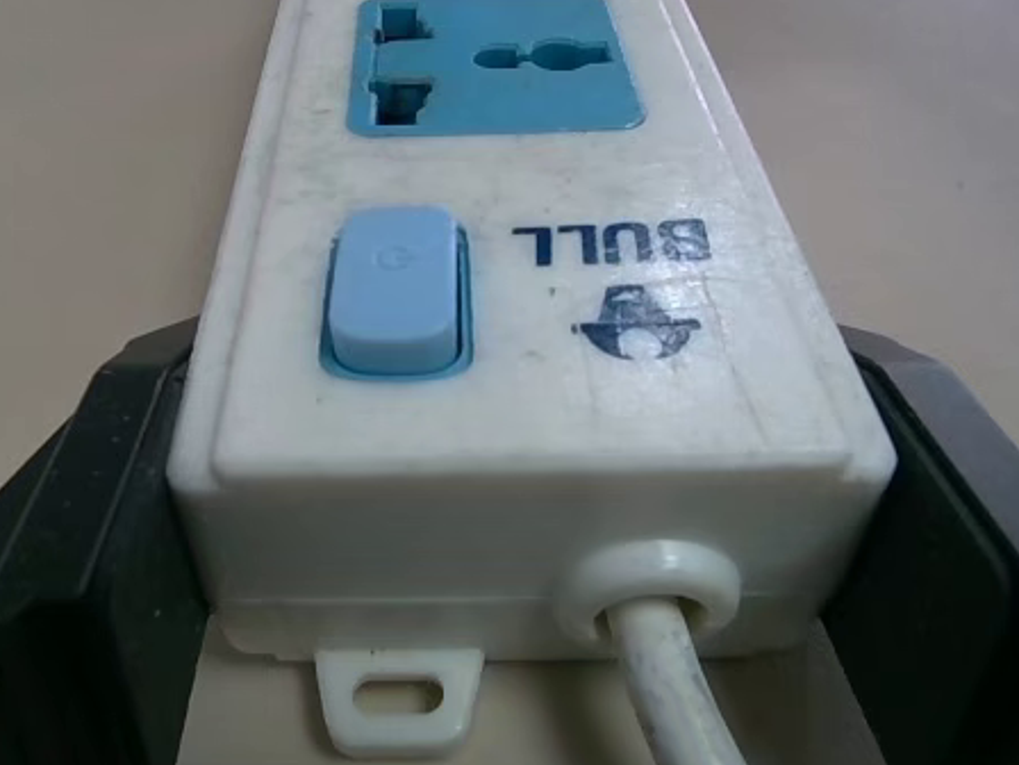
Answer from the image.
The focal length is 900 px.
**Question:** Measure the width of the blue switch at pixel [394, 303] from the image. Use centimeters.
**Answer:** 1.1 centimeters

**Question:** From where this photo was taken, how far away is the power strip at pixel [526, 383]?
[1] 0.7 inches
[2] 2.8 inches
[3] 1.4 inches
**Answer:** 2

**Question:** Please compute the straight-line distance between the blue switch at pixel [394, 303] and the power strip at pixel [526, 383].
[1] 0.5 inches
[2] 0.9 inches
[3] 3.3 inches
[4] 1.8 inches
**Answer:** 1

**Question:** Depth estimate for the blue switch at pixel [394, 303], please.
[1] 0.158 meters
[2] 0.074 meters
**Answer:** 2

